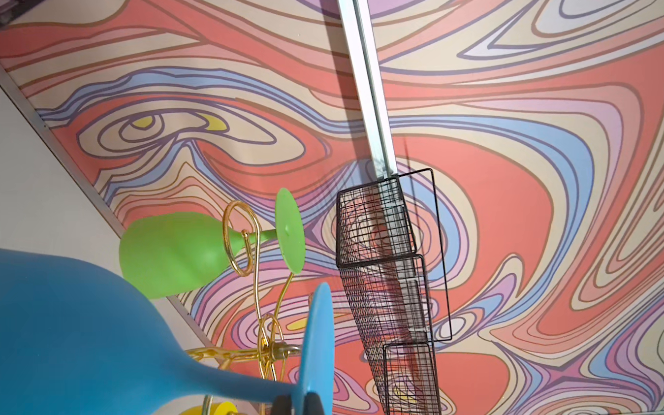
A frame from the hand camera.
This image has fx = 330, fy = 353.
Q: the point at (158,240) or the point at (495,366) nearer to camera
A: The point at (158,240).
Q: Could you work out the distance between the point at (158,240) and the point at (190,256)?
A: 3.7 cm.
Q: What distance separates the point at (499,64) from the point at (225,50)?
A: 34.7 cm.
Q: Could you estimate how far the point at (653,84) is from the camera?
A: 48.5 cm.
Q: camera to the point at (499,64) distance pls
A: 45.7 cm.
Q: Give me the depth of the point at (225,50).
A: 42.5 cm.
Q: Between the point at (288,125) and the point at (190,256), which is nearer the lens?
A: The point at (190,256).
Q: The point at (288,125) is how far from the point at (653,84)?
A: 46.5 cm.
